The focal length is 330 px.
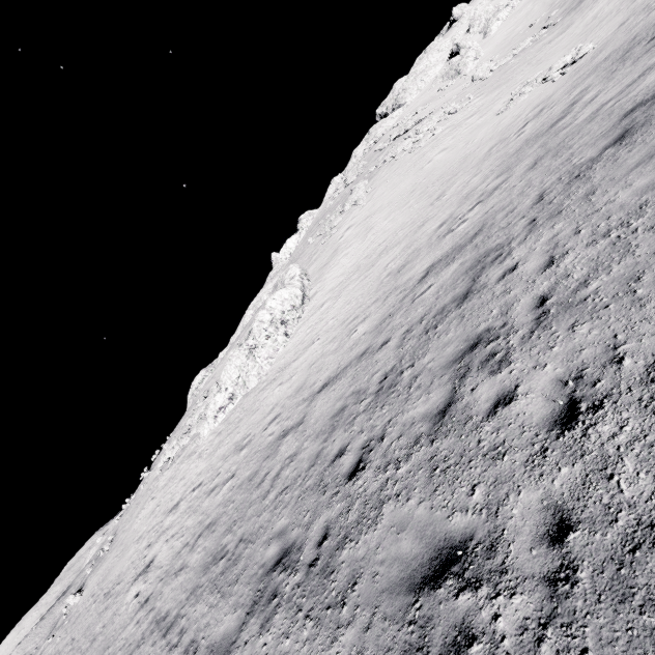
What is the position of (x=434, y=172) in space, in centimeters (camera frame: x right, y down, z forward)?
(743, -1073, 2303)

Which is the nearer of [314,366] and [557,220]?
[557,220]

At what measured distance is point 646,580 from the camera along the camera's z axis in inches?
96.0

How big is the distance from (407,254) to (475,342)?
10.3 m

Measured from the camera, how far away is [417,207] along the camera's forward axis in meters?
20.8

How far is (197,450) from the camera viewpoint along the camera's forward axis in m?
20.8

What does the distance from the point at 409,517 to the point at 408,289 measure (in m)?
9.34

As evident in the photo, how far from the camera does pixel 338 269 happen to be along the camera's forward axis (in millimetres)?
23954

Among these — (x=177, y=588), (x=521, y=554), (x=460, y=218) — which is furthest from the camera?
(x=460, y=218)

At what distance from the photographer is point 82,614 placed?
56.5ft

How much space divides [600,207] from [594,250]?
4.82 ft

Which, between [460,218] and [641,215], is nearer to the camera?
[641,215]

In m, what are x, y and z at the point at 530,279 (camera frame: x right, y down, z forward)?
(4.21, -1.00, 6.91)

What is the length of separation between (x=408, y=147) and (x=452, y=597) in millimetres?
35345

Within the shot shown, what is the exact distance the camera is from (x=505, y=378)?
5.25 m

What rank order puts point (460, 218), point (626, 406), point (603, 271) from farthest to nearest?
point (460, 218)
point (603, 271)
point (626, 406)

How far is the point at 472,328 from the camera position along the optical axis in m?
7.23

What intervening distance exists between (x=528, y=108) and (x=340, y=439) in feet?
72.7

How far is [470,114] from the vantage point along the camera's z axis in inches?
1067

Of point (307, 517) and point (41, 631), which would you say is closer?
point (307, 517)

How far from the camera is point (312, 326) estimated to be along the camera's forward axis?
20.1 meters

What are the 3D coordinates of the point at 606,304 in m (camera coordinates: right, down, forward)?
(4.01, -0.33, 4.78)

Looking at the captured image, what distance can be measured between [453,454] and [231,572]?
653cm
